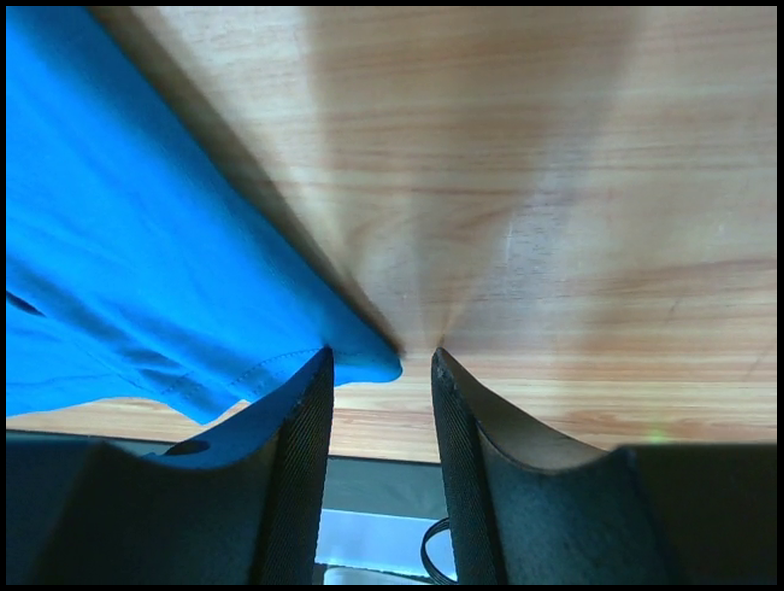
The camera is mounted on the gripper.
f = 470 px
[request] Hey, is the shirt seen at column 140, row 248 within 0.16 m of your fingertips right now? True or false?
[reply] True.
